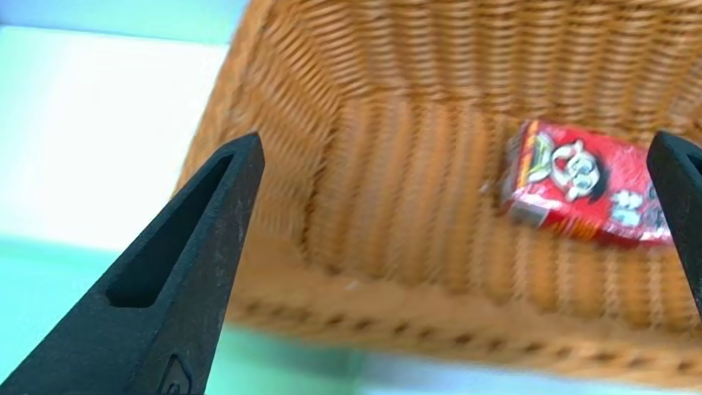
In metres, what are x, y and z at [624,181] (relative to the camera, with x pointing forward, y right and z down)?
(0.259, 0.144, -0.008)

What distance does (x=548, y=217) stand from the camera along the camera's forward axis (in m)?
0.26

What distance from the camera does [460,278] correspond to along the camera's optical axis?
288 mm

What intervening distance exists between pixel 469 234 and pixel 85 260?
22.7cm

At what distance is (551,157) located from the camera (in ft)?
0.87

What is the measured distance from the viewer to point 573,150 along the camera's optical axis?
0.27 metres

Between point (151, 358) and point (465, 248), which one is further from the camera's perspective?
point (465, 248)

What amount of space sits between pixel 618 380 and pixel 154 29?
1.216ft

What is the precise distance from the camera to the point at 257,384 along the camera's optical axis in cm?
28.2

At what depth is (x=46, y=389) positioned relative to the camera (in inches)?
2.63

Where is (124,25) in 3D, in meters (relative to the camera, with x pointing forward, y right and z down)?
(0.396, -0.165, -0.127)

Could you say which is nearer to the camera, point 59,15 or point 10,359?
point 10,359

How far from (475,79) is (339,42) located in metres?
0.09

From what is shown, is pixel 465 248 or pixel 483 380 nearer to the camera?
pixel 483 380

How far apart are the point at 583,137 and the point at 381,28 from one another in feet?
0.43

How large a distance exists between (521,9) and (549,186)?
0.10m

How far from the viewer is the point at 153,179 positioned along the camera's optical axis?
35.0cm

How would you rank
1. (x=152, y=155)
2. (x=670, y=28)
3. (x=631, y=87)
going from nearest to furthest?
(x=670, y=28) < (x=631, y=87) < (x=152, y=155)

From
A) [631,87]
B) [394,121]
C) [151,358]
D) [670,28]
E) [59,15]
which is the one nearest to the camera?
[151,358]

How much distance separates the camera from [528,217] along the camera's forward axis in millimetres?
269

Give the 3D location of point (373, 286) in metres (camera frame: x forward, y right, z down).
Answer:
(0.281, 0.013, 0.047)

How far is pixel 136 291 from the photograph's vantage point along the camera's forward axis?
86 millimetres

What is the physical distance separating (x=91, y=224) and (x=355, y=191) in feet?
0.54
